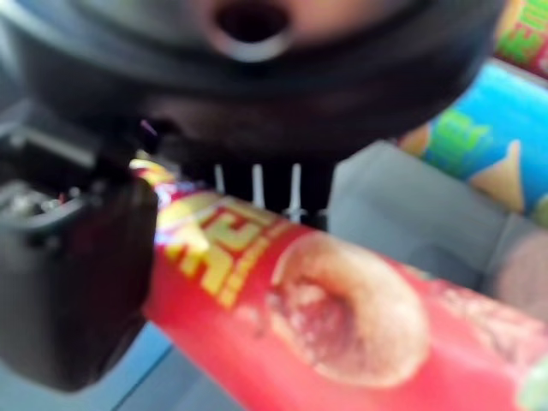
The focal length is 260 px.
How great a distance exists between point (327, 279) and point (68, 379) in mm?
74

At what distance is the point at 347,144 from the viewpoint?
0.064 m

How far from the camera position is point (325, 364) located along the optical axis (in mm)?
62

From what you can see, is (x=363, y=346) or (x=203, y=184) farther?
(x=203, y=184)

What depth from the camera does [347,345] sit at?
6.3 centimetres

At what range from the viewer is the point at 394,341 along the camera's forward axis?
6.2 cm

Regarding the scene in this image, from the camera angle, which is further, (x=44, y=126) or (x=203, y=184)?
(x=203, y=184)

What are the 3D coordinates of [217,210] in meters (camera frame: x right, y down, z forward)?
(-0.020, -0.001, 0.090)

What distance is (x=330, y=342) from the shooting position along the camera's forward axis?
0.210ft

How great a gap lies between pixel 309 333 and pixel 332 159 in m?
0.048

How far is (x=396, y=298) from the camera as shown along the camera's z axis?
0.222ft

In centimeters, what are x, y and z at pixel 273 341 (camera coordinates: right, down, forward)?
(0.0, 3.2, 6.5)

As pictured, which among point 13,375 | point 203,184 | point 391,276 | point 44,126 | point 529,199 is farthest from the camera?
point 13,375

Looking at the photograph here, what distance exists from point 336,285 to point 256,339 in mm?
26

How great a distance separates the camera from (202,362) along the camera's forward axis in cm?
7.6

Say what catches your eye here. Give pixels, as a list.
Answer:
- red can (325, 318)

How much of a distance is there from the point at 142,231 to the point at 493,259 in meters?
0.340

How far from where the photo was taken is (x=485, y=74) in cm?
14.5
